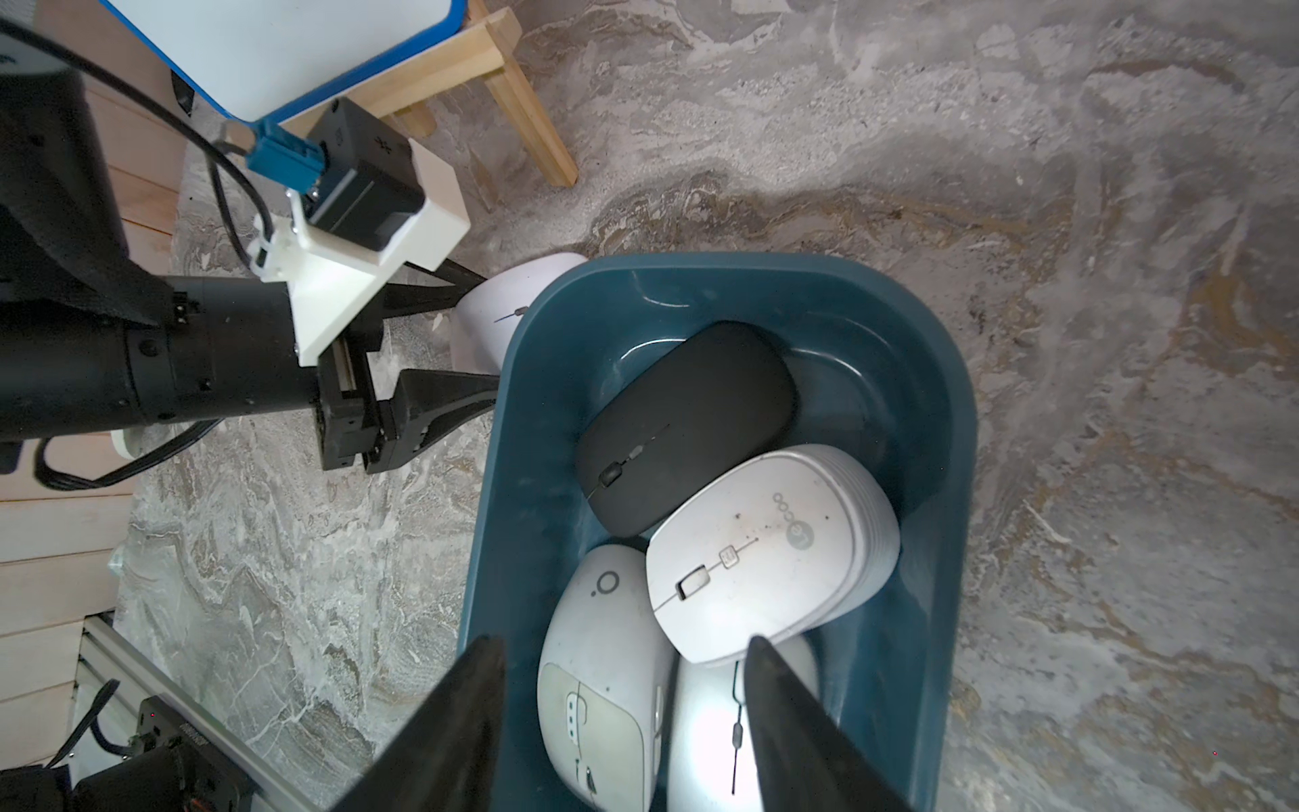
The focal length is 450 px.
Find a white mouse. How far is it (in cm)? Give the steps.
Location: (606, 649)
Edges: (539, 667), (668, 686)
Size in the image = √((668 - 539)² + (686 - 667)²) = 130 px
True size ≈ 6.1 cm
Depth = focal length × true size / size in the image = 450 × 6.1 / 130 = 21.1 cm
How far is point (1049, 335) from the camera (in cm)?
16.6
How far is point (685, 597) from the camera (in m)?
0.182
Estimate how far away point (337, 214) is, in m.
0.157
